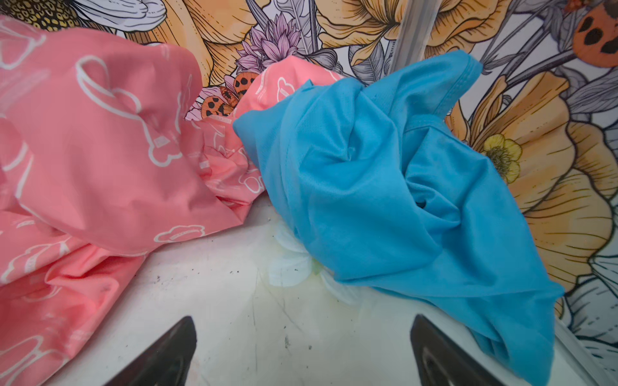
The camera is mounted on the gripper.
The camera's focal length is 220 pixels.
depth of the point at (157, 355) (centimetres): 7.0
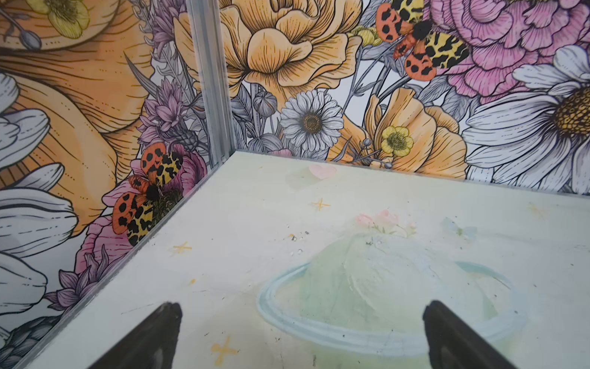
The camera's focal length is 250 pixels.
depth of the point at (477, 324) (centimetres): 23.9
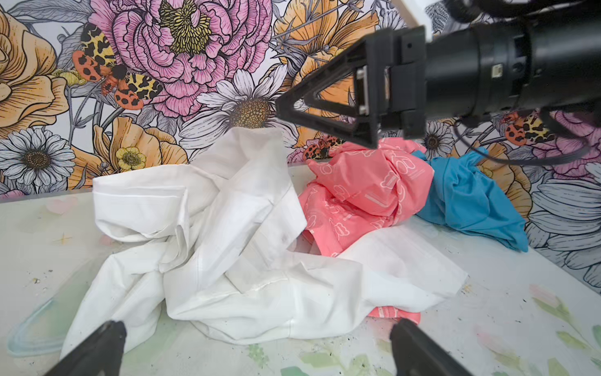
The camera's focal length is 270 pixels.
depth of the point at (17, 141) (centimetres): 43.4
